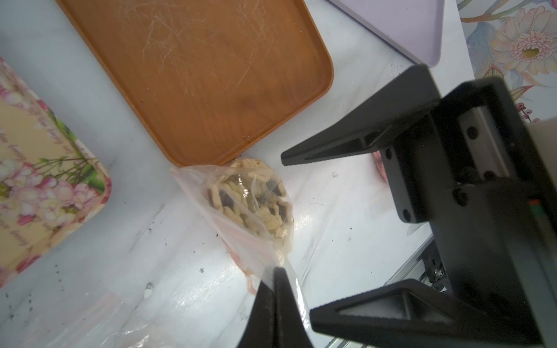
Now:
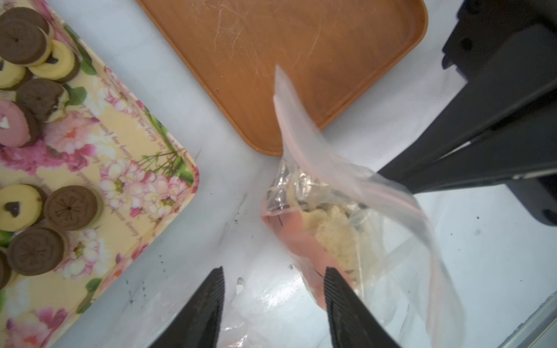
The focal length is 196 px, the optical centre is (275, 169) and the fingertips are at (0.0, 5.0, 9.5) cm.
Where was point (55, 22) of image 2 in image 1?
out of view
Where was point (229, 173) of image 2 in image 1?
[148, 184]
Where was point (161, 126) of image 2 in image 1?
[68, 132]
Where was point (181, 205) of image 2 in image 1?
[87, 215]
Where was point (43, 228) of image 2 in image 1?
out of view
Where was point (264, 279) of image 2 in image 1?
[174, 282]
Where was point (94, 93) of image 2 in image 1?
out of view
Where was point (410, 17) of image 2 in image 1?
[323, 70]
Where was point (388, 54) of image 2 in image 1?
[303, 97]
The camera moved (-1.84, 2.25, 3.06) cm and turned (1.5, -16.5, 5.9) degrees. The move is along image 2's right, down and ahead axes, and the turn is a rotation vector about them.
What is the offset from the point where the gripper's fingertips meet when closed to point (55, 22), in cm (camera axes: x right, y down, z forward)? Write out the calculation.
Match in image 1: out of view, so can't triangulate
Depth by eye: about 15.1 cm
Right of the camera: about -17.1 cm
Down from the camera: about -10.7 cm
From the fingertips = (right, down, depth) - fingertips = (-17.1, -10.7, 15.1) - (0.0, 5.0, 9.5) = (-17.1, -15.7, 5.6) cm
Between the fingers? no
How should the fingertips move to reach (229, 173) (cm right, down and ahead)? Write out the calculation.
Match in image 1: (148, 184)
Lens distortion: small
Without the rotation = (148, 184) rotated by (-1.5, 16.5, -5.9) degrees = (219, 196)
Parallax in y = 196 - 173 = 23 px
Pixels from centre = 196 - 169 = 27 px
Depth = (focal length * move down - pixels from centre * move ahead) / parallax = (196 * 2.25 - 27 * 3.06) / 23 = (441 - 82.62) / 23 = 358.38 / 23 = 15.6 cm
Right of the camera = (x - centre x) * depth / focal length = (229 - 275) * 15.6 / 196 = -3.7 cm
Down from the camera = (y - centre y) * depth / focal length = (173 - 169) * 15.6 / 196 = 0.3 cm
From the fingertips = (right, down, depth) - fingertips = (-3.7, 0.3, 15.6) - (0.0, 5.0, 9.5) = (-3.7, -4.7, 6.1) cm
Between the fingers? no
